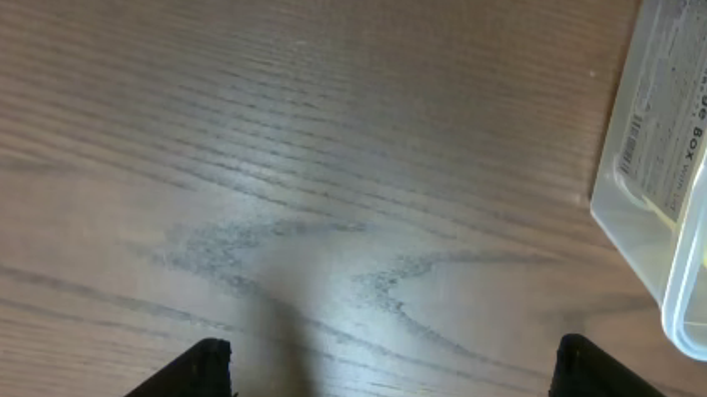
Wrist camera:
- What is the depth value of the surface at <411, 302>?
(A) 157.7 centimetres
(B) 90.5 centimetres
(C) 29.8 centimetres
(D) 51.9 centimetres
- C
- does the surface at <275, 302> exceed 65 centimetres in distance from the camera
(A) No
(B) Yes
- A
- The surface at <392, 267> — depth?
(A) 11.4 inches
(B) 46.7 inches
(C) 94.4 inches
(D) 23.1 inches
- A
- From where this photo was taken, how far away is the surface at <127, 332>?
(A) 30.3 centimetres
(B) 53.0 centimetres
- A
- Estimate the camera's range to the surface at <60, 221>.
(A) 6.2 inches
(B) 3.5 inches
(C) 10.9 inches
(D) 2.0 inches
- C
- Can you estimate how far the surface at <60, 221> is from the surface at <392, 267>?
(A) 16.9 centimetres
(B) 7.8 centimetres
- A
